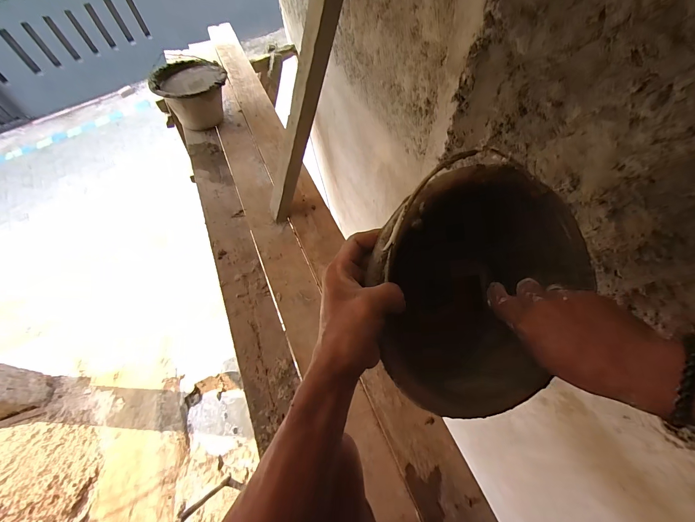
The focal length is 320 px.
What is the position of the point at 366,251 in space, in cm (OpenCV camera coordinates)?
(1.7, -0.9, 29.7)

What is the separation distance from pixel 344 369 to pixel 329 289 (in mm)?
69

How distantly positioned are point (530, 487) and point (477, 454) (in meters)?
0.328

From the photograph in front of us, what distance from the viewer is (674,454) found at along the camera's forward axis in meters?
0.575

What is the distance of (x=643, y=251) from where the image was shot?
1.568 feet

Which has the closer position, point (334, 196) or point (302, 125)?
point (302, 125)

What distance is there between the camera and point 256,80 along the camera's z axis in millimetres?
1319

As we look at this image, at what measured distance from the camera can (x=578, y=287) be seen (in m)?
0.329

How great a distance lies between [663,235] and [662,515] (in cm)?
63.8

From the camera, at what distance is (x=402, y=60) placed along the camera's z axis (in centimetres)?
86.2

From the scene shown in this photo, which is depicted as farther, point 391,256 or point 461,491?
point 461,491

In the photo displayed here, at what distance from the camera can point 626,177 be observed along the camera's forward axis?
460mm

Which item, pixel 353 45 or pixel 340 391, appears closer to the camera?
pixel 340 391

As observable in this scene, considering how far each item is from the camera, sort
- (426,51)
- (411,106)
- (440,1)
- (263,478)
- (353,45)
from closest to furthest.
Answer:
(263,478) < (440,1) < (426,51) < (411,106) < (353,45)

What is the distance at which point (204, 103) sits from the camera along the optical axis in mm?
1109

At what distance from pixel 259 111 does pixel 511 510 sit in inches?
79.61

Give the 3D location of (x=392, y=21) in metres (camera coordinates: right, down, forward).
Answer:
(0.117, -0.625, 0.829)

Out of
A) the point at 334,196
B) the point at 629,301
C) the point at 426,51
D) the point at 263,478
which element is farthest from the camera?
the point at 334,196

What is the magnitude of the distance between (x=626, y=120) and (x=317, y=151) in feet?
5.427

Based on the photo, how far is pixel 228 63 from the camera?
4.765 feet

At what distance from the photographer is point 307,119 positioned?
0.712 metres

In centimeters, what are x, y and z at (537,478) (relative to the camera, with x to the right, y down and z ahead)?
(68.7, 78.4, 114.7)

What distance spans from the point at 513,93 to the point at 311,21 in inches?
15.47
